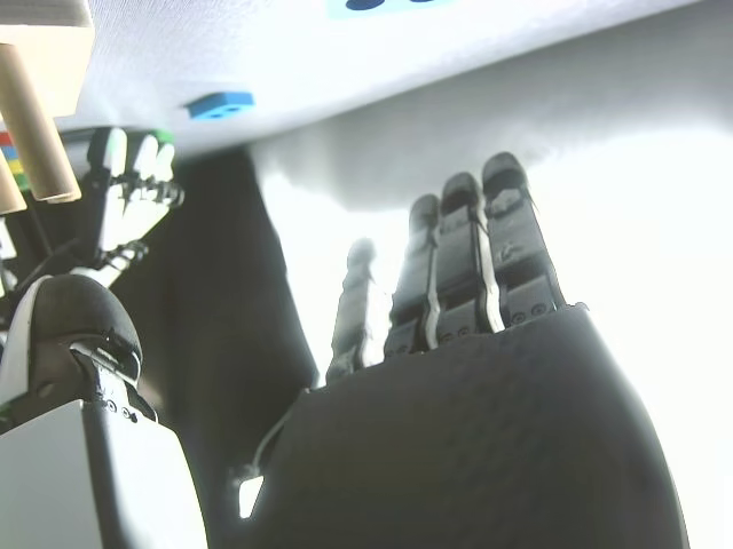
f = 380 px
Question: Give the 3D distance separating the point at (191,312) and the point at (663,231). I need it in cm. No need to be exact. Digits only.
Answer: 76

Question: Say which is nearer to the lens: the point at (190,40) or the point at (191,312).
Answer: point at (190,40)

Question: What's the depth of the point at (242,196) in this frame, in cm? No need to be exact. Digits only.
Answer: 62

